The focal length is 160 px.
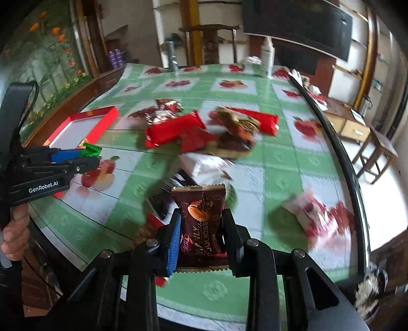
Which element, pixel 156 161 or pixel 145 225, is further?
pixel 156 161

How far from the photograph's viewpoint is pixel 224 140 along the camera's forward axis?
21.0 centimetres

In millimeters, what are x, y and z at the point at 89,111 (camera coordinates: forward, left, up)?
(360, 340, 184)

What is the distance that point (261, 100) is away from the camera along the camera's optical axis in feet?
1.17

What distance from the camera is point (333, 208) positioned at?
0.521 ft

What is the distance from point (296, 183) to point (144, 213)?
208 mm

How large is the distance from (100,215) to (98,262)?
0.526ft

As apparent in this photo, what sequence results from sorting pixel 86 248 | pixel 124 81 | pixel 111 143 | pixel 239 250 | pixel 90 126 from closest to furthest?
pixel 239 250, pixel 86 248, pixel 111 143, pixel 90 126, pixel 124 81

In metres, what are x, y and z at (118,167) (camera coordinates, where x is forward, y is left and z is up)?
(0.239, 0.142, 0.009)

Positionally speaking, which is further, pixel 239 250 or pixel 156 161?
pixel 156 161

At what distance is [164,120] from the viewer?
0.29 meters

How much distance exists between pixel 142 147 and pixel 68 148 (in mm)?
237

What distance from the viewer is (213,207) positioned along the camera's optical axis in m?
0.11

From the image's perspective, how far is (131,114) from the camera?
0.35 meters

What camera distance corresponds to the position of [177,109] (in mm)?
327

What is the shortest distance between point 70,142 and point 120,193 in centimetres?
27.9

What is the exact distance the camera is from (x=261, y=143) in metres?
0.25
